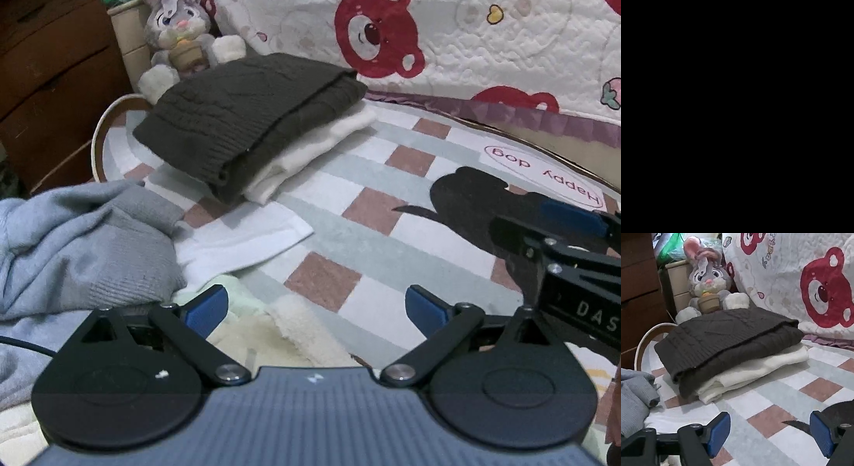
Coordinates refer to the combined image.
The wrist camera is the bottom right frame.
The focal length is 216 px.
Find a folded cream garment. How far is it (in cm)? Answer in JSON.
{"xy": [759, 370], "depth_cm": 47.6}
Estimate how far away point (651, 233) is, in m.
0.604
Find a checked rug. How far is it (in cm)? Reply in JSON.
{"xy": [771, 398], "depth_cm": 43.8}
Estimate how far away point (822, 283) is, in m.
0.605
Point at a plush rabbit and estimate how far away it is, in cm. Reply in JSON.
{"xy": [708, 283], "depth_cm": 85.4}
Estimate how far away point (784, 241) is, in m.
0.670
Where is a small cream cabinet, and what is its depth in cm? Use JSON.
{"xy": [678, 283], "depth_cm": 93.9}
